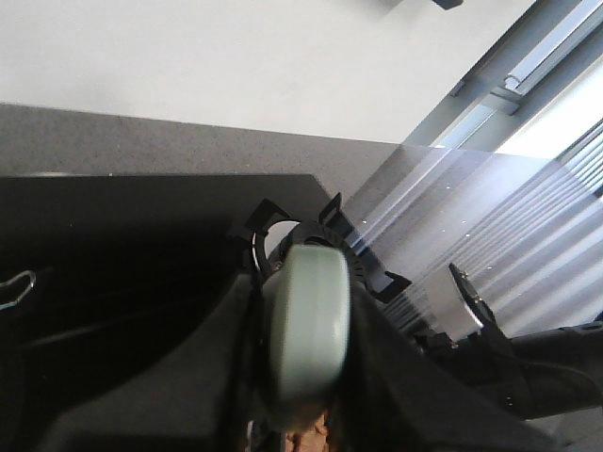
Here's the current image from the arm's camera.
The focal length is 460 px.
**Question:** Pixel (71, 121) and pixel (371, 121): which of them is farther from the lens?
**Answer:** pixel (371, 121)

**Question:** I need to know which of pixel (404, 36) and pixel (129, 234) is farther from the camera.
**Answer:** pixel (404, 36)

**Question:** closer to camera: pixel (139, 207) or pixel (388, 234)?
**Answer:** pixel (139, 207)

**Question:** What is the depth value of pixel (329, 355), in mm?
**Answer:** 92 millimetres

**Question:** Quick check: how far is pixel (129, 234) from pixel (371, 121), in mm?
**Answer:** 630 millimetres

